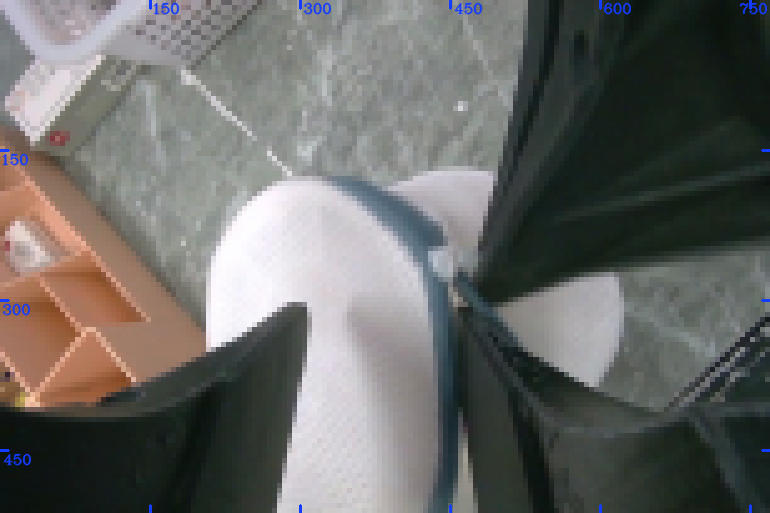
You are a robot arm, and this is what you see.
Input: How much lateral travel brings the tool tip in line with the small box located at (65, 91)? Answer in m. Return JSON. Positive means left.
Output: {"left_m": 0.261}
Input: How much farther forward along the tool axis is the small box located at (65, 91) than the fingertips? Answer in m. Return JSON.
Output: {"result_m": 0.248}
